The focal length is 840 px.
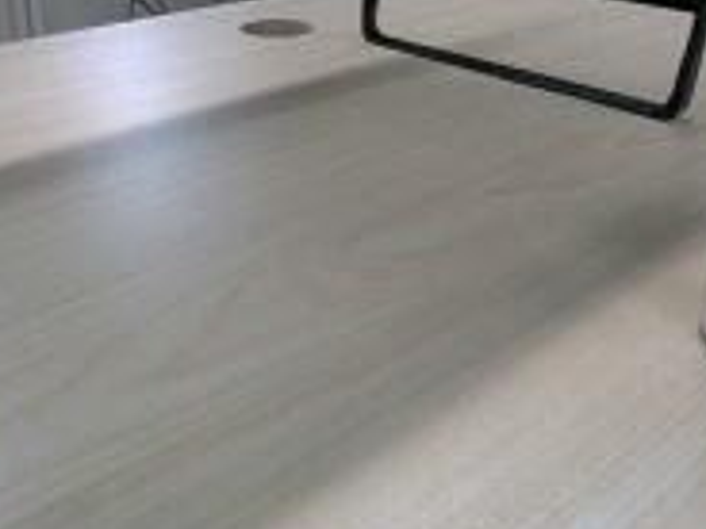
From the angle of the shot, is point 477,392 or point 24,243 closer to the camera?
point 477,392

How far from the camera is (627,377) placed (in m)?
0.226

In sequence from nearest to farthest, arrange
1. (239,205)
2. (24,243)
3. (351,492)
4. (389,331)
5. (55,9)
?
(351,492), (389,331), (24,243), (239,205), (55,9)

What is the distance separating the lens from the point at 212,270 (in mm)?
266

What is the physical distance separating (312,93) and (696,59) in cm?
18.1

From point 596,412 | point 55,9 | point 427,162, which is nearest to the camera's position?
point 596,412

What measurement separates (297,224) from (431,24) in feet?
1.011

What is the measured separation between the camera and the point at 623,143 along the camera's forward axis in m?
0.375

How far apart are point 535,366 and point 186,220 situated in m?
0.135

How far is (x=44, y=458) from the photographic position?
188 mm

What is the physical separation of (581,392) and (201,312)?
107 millimetres

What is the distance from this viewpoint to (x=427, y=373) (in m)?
0.223

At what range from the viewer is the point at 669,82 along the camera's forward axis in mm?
456

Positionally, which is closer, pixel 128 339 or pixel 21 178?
pixel 128 339

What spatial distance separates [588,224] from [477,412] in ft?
0.396

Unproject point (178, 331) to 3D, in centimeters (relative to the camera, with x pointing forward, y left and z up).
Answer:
(23.5, 5.0, -1.9)

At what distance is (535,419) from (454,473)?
1.15 inches

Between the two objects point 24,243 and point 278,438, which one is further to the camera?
point 24,243

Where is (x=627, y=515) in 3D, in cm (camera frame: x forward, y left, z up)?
(18.3, -5.8, -5.3)

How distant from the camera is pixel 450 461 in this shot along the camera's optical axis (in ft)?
0.638

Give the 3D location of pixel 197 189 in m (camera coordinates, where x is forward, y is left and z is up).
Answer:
(0.318, 0.061, 0.029)

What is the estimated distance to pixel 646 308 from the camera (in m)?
0.258

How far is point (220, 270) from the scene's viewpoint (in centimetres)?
26.6
